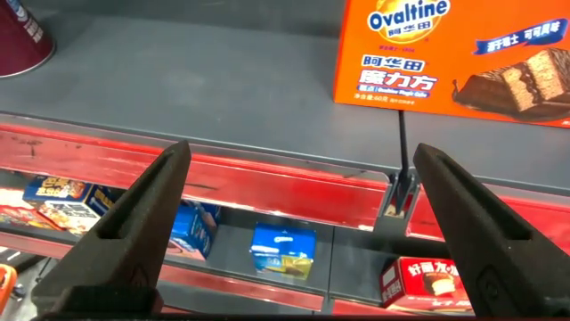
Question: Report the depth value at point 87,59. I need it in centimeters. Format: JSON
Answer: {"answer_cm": 26.0}

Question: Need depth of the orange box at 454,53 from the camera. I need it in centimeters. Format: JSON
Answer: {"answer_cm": 17.7}

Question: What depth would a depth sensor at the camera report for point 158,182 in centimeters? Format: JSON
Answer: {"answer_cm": 9.5}

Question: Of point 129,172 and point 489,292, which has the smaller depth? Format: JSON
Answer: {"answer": "point 489,292"}

